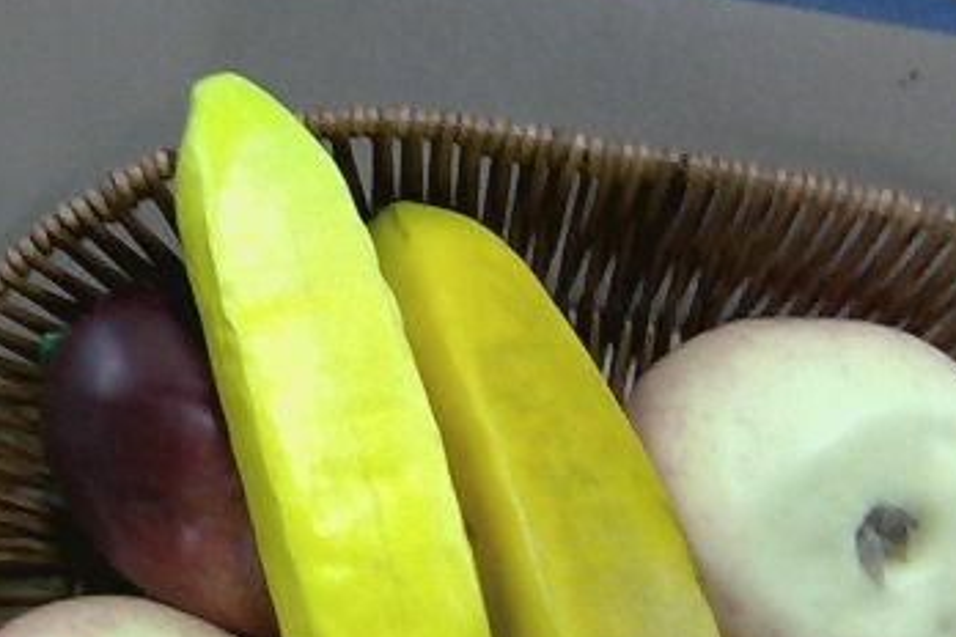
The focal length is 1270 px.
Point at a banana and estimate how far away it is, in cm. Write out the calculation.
Location: (369, 566)
Edge pixels: (259, 542), (458, 500)
Size in the image = sqrt((458 - 259)^2 + (542 - 500)^2) = 203 px
True size ≈ 3.6 cm
Depth = focal length * true size / size in the image = 1270 * 3.6 / 203 = 22.5 cm
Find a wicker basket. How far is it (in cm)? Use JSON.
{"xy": [655, 245], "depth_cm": 28.5}
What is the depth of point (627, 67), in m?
0.314
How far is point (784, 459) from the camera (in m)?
0.233
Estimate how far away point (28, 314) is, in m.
0.280
